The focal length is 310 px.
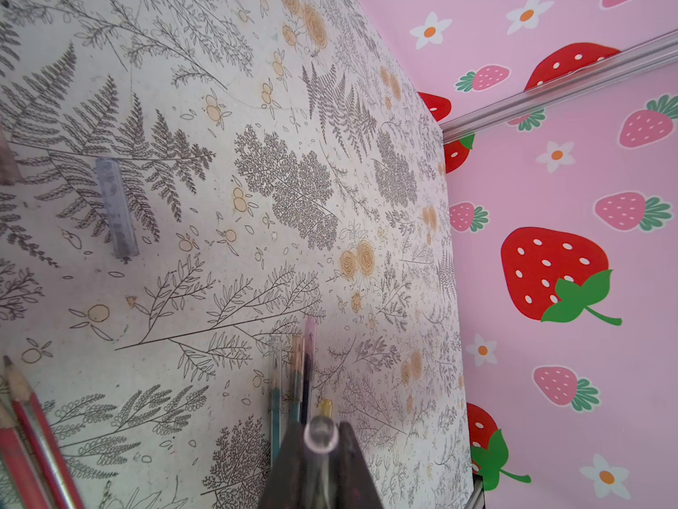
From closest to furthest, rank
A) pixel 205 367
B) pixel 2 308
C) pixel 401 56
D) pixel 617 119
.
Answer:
pixel 2 308 → pixel 205 367 → pixel 401 56 → pixel 617 119

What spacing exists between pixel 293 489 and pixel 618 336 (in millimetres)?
680

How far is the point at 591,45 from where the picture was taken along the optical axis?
1.833ft

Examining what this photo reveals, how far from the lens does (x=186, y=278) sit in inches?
6.75

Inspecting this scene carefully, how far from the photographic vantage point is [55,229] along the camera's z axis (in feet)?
0.412

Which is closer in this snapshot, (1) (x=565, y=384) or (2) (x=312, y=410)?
(2) (x=312, y=410)

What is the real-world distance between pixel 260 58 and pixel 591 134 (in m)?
0.644

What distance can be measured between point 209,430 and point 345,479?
0.136m

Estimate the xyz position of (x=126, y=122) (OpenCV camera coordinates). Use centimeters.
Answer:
(-11.2, -6.5, 15.5)

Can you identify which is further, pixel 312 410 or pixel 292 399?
pixel 312 410

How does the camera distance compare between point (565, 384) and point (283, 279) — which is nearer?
point (283, 279)

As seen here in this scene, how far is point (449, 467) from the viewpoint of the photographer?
1.582 feet

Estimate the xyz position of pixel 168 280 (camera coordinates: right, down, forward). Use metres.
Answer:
(-0.094, 0.013, 0.163)

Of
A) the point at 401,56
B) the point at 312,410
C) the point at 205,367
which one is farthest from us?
the point at 401,56

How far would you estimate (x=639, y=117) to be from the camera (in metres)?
0.569

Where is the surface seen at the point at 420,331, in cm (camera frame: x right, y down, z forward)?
(11.7, 10.5, 45.3)

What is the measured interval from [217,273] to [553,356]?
0.637 metres

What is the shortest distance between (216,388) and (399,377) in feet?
0.848

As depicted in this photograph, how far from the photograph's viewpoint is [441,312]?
0.542 meters

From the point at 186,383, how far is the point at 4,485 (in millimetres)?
72

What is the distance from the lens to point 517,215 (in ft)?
2.135

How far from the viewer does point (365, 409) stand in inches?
12.10

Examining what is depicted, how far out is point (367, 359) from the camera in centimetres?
32.2
